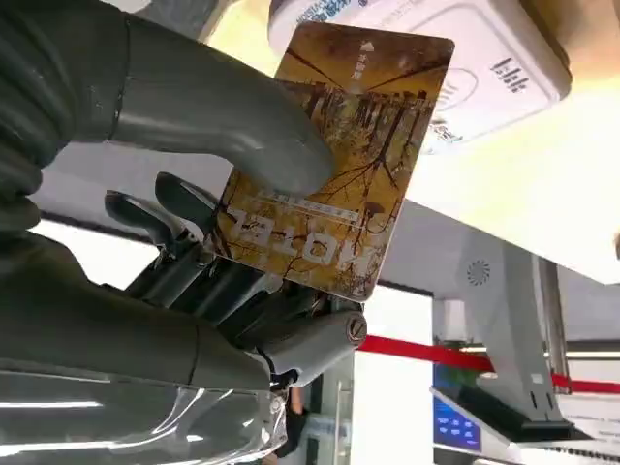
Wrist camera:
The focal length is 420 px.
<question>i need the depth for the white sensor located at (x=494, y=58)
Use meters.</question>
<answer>0.162</answer>
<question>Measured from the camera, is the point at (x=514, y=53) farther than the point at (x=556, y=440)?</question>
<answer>nope</answer>
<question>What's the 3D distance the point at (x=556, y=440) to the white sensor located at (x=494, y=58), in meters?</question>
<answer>1.331</answer>
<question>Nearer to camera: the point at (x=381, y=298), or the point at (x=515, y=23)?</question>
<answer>point at (x=515, y=23)</answer>
